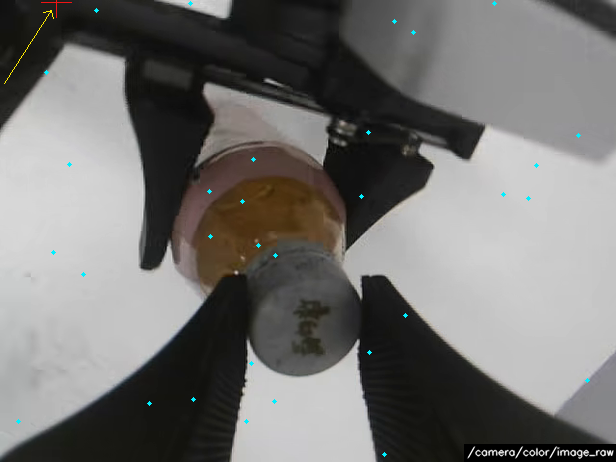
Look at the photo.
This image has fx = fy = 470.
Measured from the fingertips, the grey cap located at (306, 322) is 1.4 cm away.
